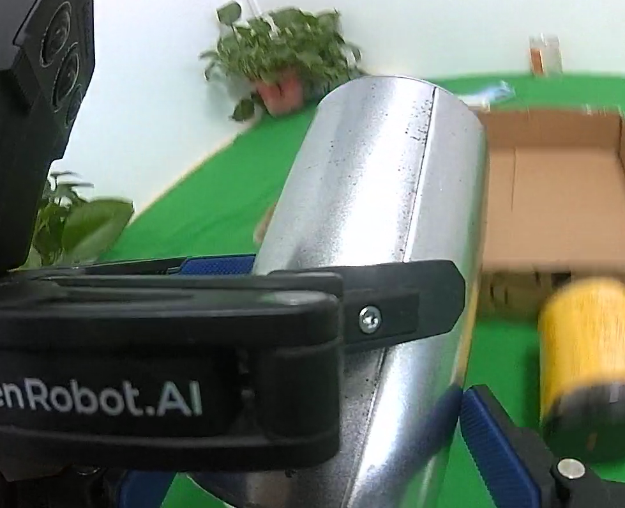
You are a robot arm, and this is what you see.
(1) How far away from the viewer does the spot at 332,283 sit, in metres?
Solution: I'd say 0.074 m.
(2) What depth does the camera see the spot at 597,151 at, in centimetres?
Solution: It's about 45.0 cm away.
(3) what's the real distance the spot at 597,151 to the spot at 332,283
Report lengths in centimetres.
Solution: Looks like 58.1 cm.
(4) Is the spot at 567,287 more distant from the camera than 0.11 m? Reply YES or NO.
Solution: YES
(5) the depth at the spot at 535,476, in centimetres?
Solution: 6.6 cm or so.
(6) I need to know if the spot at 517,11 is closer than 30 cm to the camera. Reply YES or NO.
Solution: NO
